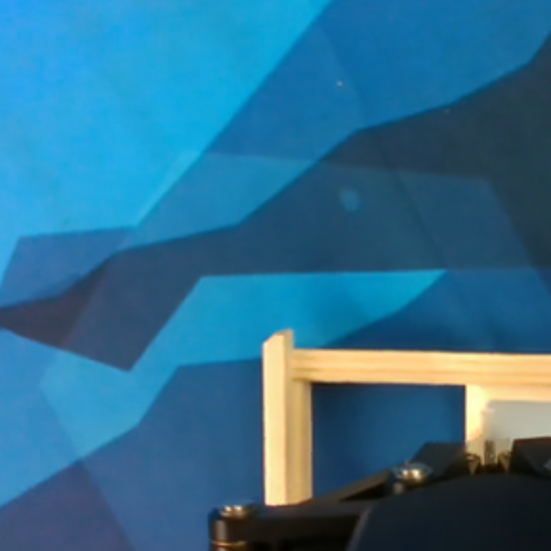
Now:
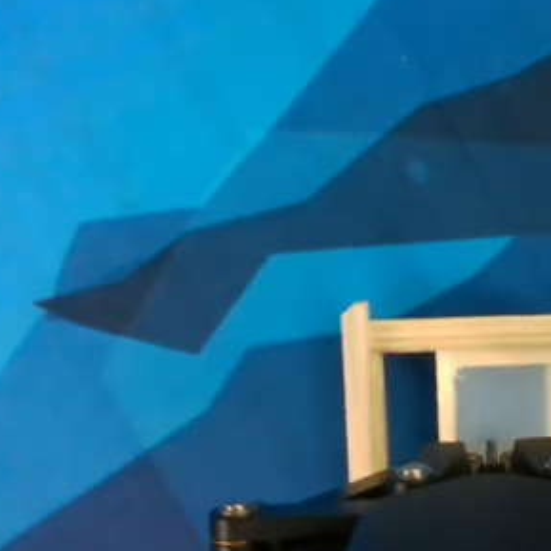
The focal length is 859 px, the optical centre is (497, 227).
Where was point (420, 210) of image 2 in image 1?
[351, 239]
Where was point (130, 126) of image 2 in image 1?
[67, 144]
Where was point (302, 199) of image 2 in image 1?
[233, 222]
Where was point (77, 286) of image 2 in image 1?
[16, 299]
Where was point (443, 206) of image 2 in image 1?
[374, 236]
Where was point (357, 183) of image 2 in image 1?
[289, 209]
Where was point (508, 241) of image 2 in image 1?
[438, 274]
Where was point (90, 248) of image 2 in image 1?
[28, 262]
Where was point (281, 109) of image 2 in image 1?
[214, 132]
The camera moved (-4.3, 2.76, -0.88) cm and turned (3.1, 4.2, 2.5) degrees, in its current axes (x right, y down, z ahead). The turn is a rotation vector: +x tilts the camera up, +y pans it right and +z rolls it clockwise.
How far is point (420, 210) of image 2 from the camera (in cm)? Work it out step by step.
Same point in image 1: (351, 239)
Lens distortion: small
Without the rotation = (351, 239) rotated by (-3.1, -4.2, -2.5) degrees = (287, 294)
Disparity in x = 287 - 420 = -133 px
Pixels from centre = 287 - 497 = -210 px
Depth = (focal length * move right - pixels from centre * move ahead) / disparity = (859 * (-4.3) - (-210) * (-0.88)) / (-133) = (-3693.7 - 184.8) / (-133) = -3878.5 / (-133) = 29.2 cm
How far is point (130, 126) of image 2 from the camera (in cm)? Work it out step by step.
Same point in image 1: (67, 144)
Lens distortion: small
Without the rotation = (67, 144) rotated by (-3.1, -4.2, -2.5) degrees = (-16, 209)
Disparity in x = -16 - 130 = -146 px
Pixels from centre = -16 - 497 = -513 px
Depth = (focal length * move right - pixels from centre * move ahead) / disparity = (859 * (-4.3) - (-513) * (-0.88)) / (-146) = (-3693.7 - 451.44) / (-146) = -4145.14 / (-146) = 28.4 cm
